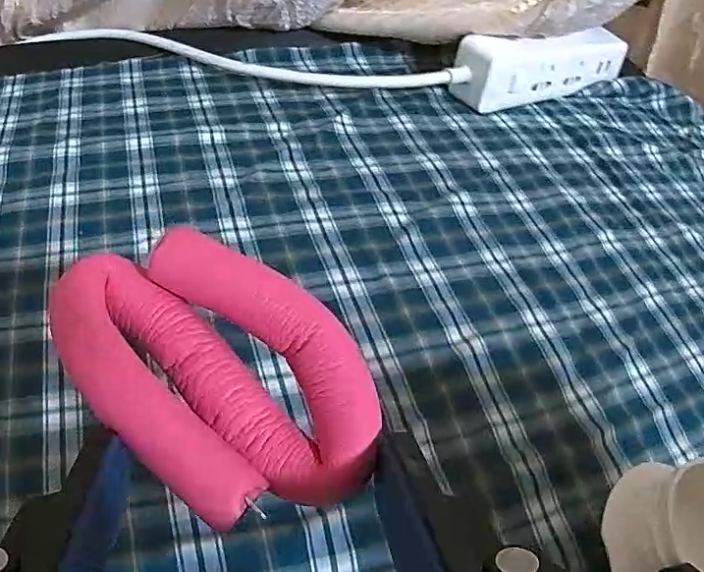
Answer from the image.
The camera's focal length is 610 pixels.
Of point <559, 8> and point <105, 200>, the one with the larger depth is point <559, 8>.
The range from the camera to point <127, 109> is 31.8 cm.
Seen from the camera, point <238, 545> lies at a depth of 16.5 cm.
